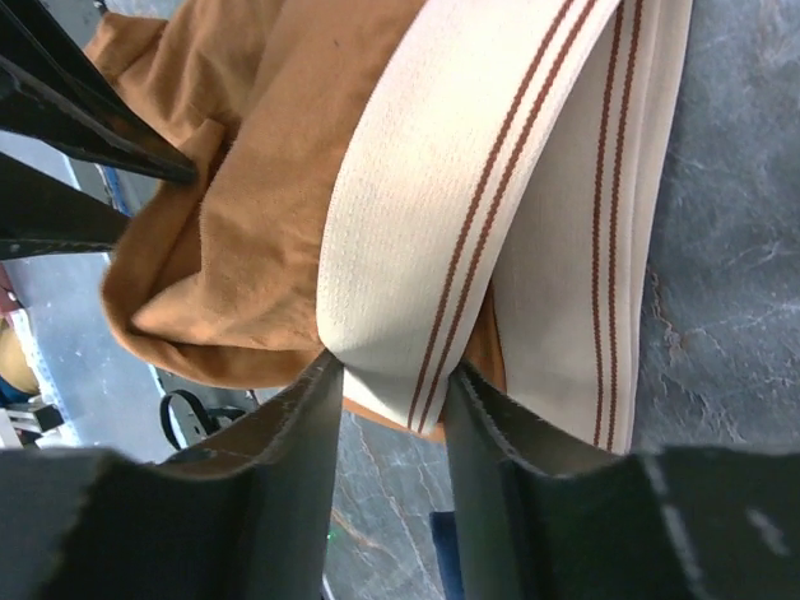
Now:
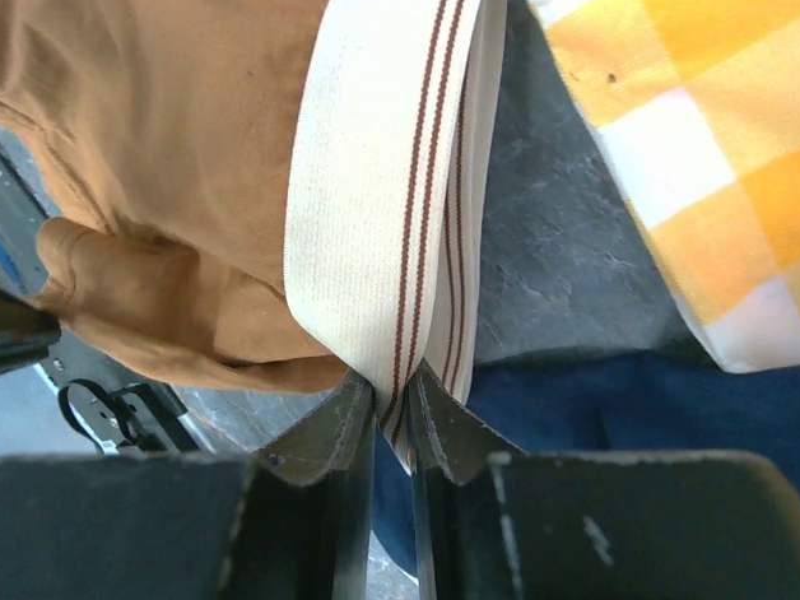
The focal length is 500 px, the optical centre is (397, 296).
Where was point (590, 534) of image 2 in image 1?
on the gripper
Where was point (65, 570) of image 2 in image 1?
on the gripper
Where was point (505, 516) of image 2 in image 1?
on the gripper
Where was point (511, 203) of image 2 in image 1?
[741, 322]
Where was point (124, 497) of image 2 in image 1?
on the gripper
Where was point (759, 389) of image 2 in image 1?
out of view
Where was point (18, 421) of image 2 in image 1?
[125, 409]
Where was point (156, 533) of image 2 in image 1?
on the gripper
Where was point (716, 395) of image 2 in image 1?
out of view
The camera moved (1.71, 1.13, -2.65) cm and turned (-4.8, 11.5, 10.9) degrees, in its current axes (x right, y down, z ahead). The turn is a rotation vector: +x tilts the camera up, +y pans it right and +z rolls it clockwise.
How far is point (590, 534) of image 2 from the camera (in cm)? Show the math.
In image 1: it moves with the camera, so can't triangulate
Depth ≈ 3.1 cm
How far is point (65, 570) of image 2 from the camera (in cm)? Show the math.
In image 1: it moves with the camera, so can't triangulate
Depth ≈ 3.0 cm
